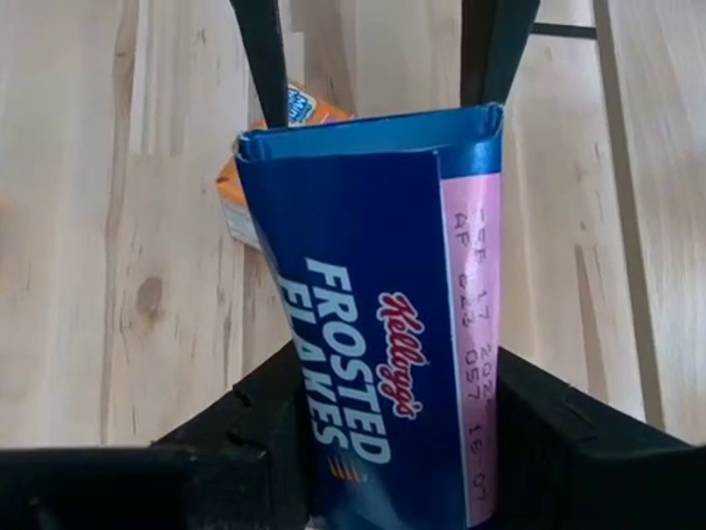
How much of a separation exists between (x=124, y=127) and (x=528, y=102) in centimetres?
33.4

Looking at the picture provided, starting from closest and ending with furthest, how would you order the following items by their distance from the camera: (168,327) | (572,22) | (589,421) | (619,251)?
(589,421), (168,327), (619,251), (572,22)

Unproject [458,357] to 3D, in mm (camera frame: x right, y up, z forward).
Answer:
(16, -14, 71)

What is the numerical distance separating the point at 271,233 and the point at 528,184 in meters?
0.37

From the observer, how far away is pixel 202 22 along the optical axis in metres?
0.38

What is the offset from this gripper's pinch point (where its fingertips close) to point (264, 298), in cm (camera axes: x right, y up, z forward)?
(-7.5, -0.6, 24.0)

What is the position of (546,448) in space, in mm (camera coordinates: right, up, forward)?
(26, -24, 63)

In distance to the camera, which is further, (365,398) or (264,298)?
(264,298)

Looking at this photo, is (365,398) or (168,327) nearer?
(365,398)

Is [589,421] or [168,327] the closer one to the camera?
[589,421]

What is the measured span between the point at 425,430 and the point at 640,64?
271mm

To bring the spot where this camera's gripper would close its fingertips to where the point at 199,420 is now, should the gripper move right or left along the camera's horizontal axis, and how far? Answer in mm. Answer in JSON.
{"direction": "left", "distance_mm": 31}

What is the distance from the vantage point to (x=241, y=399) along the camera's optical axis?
0.07m

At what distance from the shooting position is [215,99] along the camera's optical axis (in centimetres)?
37.3

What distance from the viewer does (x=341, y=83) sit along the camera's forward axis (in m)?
0.39

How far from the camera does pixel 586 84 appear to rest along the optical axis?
0.43 meters

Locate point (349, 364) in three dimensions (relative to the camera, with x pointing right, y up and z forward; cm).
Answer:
(-0.1, -1.5, 7.2)

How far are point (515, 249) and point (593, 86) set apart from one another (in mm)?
177

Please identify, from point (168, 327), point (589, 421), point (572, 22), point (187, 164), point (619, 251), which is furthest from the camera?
point (572, 22)

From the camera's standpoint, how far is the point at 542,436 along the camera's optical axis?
0.06 metres

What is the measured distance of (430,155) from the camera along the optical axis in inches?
2.52

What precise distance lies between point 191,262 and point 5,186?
0.470 ft

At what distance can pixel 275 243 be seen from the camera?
71 millimetres

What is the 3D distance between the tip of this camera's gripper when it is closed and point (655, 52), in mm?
257

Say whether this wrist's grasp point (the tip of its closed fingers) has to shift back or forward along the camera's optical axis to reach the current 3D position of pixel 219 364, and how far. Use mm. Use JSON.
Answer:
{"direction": "forward", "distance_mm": 226}

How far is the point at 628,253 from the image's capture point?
9.62 inches
